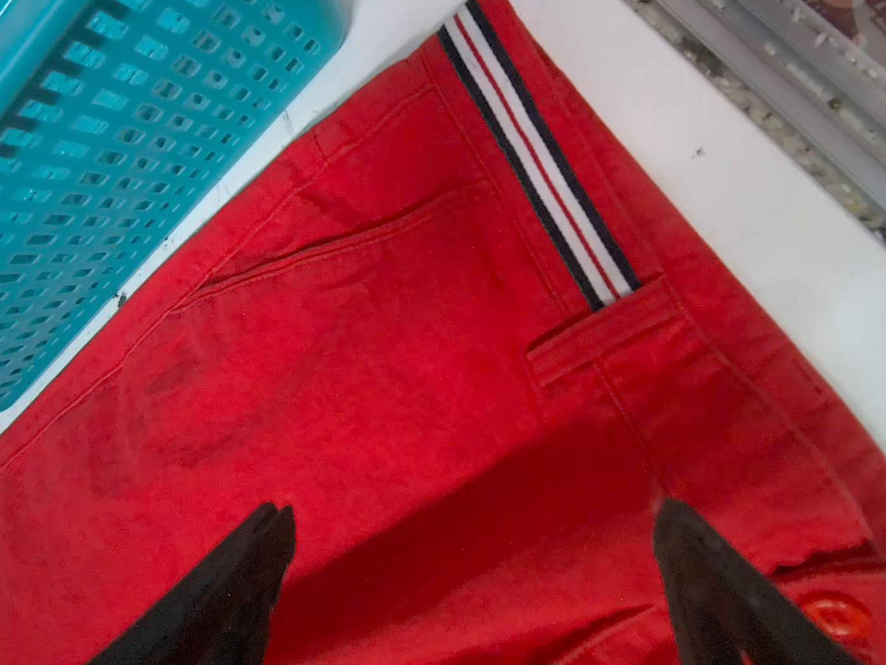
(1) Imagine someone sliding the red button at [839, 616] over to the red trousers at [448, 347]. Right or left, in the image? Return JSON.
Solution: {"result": "left"}
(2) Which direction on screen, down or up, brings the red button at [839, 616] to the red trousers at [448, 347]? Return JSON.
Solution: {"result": "up"}
